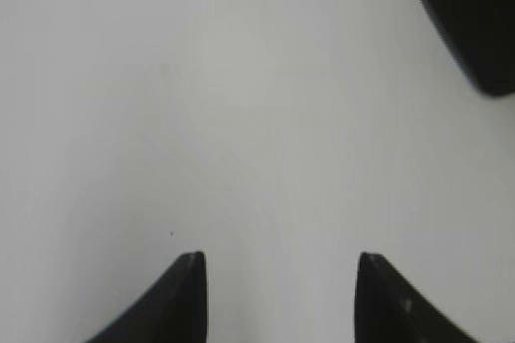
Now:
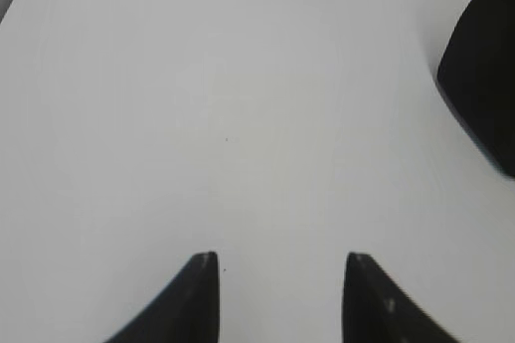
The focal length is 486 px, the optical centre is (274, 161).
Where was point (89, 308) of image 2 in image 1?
[1, 337]
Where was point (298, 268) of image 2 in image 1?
[243, 263]
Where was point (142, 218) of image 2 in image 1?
[55, 214]
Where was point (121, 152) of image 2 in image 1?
[22, 126]
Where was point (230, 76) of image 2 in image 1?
[152, 8]
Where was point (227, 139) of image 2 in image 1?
[152, 99]
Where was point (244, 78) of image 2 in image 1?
[169, 10]
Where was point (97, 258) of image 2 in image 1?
[4, 272]
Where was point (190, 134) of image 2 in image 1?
[106, 95]
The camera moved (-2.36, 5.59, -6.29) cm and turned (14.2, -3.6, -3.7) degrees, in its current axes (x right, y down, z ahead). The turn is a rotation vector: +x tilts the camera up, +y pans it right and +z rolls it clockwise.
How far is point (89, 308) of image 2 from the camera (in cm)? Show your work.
In image 1: (1, 337)
Lens distortion: small
With the camera's turn undone = (1, 337) rotated by (-14.2, 3.6, 3.7) degrees = (-7, 460)
Parallax in y = 460 - 308 = 152 px
Pixels from centre = 460 - 161 = 299 px
Depth = (focal length × move down - pixels from centre × move ahead) / parallax = (486 × 5.59 - 299 × (-6.29)) / 152 = (2716.74 - (-1880.71)) / 152 = 4597.45 / 152 = 30.2 cm
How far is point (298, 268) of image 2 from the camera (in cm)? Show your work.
In image 1: (243, 263)
Lens distortion: small
With the camera's turn undone = (243, 263) rotated by (-14.2, 3.6, 3.7) degrees = (261, 397)
Parallax in y = 397 - 268 = 129 px
Pixels from centre = 397 - 161 = 236 px
Depth = (focal length × move down - pixels from centre × move ahead) / parallax = (486 × 5.59 - 236 × (-6.29)) / 129 = (2716.74 - (-1484.44)) / 129 = 4201.18 / 129 = 32.6 cm
